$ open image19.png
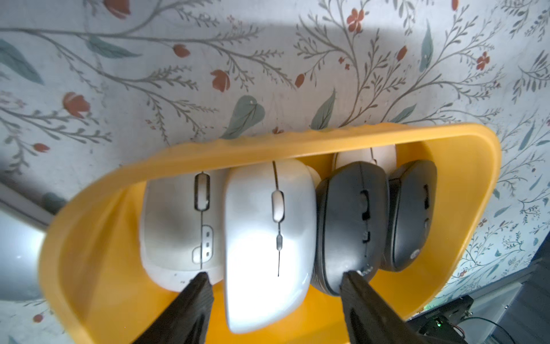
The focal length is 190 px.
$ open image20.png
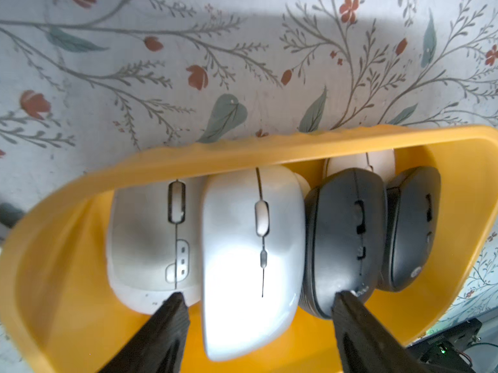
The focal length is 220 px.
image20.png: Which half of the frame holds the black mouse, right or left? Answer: Right
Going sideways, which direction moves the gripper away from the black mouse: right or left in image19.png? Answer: Left
